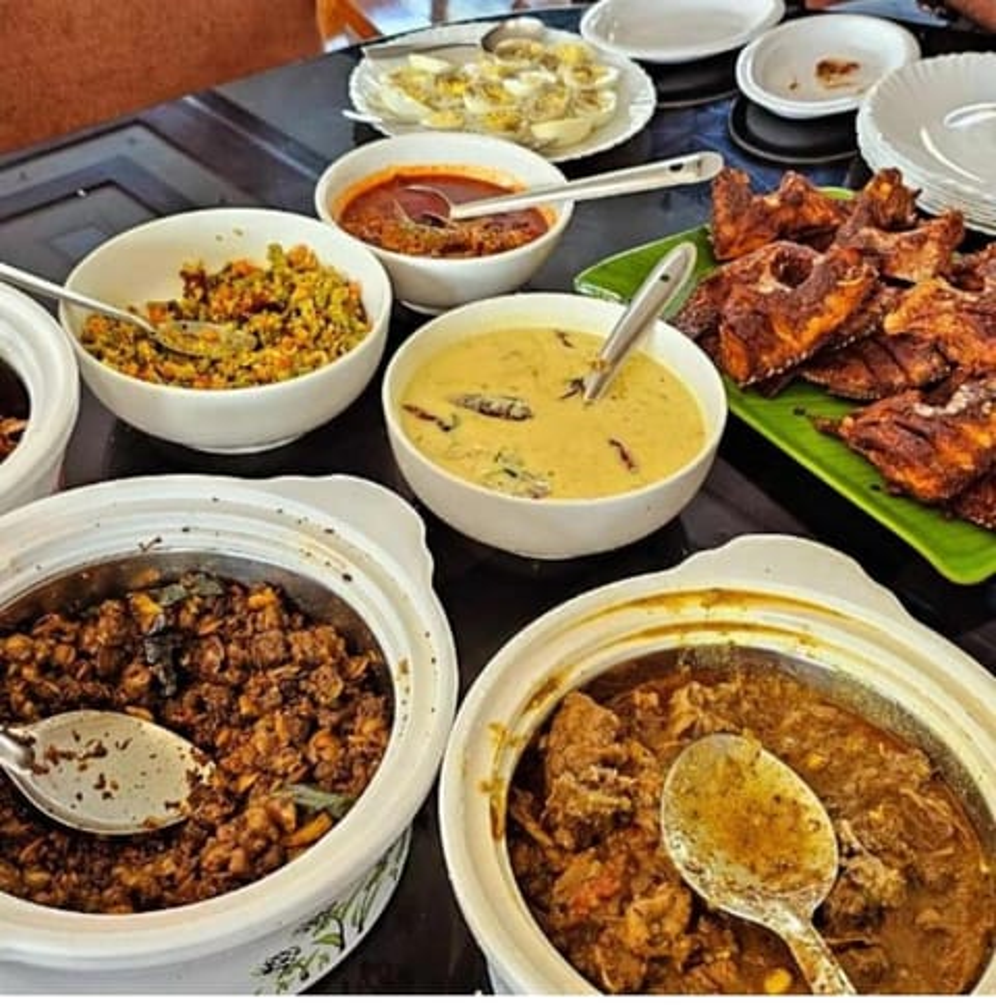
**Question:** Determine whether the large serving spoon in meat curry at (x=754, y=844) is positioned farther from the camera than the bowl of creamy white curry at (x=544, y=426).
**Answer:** No

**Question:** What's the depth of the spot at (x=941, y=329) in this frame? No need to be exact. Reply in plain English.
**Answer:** About 1.10 metres.

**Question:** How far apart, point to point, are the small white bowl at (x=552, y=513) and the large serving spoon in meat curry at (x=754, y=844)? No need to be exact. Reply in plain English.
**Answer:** Around 0.19 metres.

